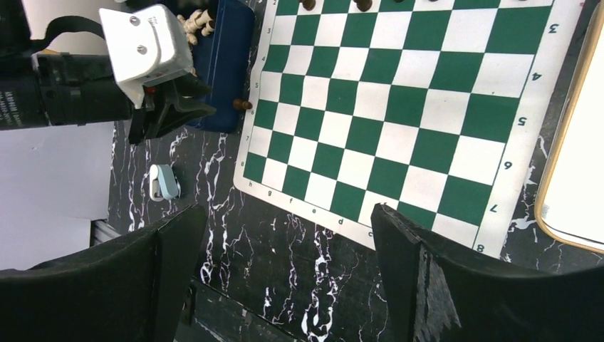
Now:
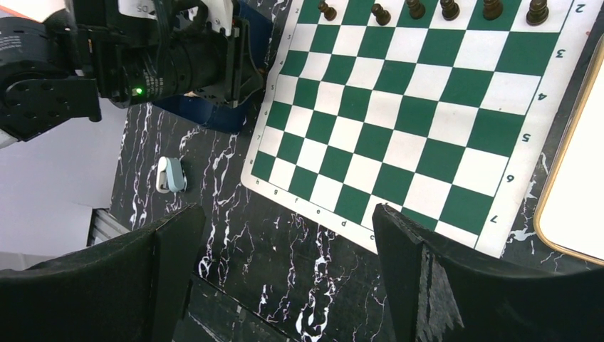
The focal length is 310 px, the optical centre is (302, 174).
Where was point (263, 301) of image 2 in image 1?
[267, 304]
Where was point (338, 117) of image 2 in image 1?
[326, 112]
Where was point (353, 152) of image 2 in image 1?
[344, 147]
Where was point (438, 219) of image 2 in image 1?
[436, 212]
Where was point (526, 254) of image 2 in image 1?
[529, 243]
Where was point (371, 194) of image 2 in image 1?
[366, 190]
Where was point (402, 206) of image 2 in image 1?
[399, 200]
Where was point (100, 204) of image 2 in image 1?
[98, 215]
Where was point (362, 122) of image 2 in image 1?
[351, 115]
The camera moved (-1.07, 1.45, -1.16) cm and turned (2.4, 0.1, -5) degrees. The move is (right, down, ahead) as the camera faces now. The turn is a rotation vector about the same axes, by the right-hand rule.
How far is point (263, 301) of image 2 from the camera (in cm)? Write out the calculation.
Same point in image 1: (267, 304)
Lens distortion: small
Without the rotation = (267, 304) rotated by (-2.4, -0.1, 5) degrees = (254, 316)
Shift in y = 316 - 301 = 15 px
Pixels from centre = 316 - 174 = 142 px
Depth = (focal length * move down - pixels from centre * move ahead) / shift = (310 * 1.45 - 142 * (-1.16)) / 15 = (449.5 - (-164.72)) / 15 = 614.22 / 15 = 40.9 cm
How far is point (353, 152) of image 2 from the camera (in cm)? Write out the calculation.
Same point in image 1: (344, 147)
Lens distortion: small
Without the rotation = (344, 147) rotated by (-2.4, -0.1, 5) degrees = (345, 164)
Shift in y = 164 - 152 = 12 px
Pixels from centre = 164 - 174 = -10 px
Depth = (focal length * move down - pixels from centre * move ahead) / shift = (310 * 1.45 - (-10) * (-1.16)) / 12 = (449.5 - 11.6) / 12 = 437.9 / 12 = 36.5 cm
